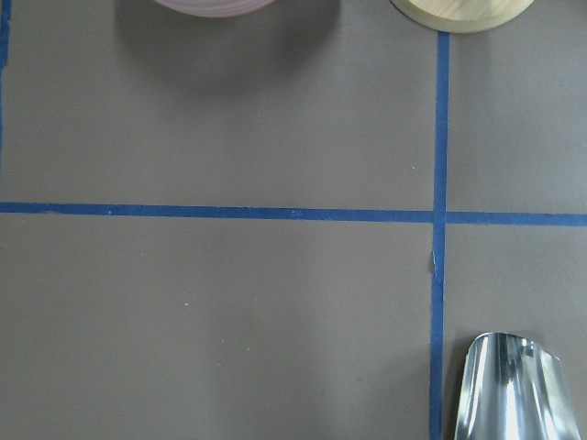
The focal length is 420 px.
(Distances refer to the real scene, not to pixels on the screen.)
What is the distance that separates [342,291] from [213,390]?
0.141 meters

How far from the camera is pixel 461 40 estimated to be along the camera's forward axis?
360 millimetres

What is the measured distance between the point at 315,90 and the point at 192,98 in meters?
0.110

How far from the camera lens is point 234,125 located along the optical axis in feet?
1.225

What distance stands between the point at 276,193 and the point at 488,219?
0.179 meters

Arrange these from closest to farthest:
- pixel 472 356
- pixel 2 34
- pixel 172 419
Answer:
pixel 472 356, pixel 172 419, pixel 2 34

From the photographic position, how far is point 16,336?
1.259ft

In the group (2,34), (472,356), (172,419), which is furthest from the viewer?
(2,34)

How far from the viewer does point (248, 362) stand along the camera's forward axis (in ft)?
1.200

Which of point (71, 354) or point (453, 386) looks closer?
point (453, 386)

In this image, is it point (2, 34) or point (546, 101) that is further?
point (2, 34)

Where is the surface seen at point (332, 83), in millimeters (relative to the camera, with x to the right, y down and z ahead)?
(33, -117, 367)

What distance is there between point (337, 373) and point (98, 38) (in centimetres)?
36.7

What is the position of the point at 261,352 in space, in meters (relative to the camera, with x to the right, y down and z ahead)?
(-0.028, 0.115, 0.365)

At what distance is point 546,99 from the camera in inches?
13.87

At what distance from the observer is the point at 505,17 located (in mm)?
351

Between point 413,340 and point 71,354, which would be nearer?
point 413,340

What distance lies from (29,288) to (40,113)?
0.527 feet

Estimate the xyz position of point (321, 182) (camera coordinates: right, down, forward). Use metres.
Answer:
(0.023, -0.031, 0.365)

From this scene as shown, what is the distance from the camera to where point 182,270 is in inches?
14.69

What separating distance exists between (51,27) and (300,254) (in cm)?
31.1

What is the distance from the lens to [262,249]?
368 mm

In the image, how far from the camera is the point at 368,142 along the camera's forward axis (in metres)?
0.363
